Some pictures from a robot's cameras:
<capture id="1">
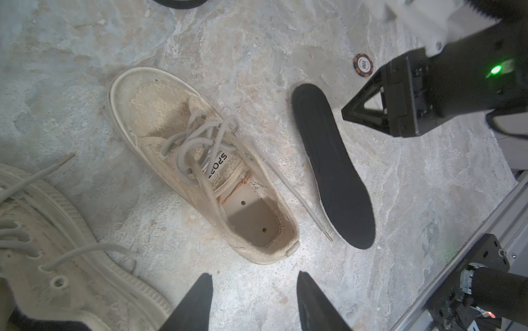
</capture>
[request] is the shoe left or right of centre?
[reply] left
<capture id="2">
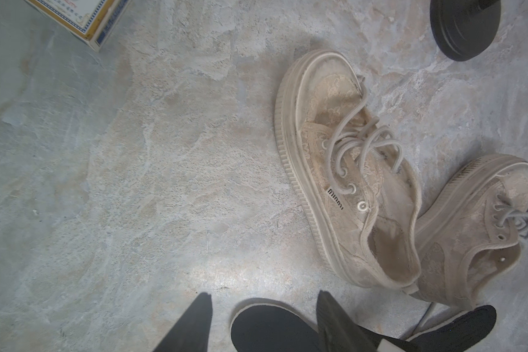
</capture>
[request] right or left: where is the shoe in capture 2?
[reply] right
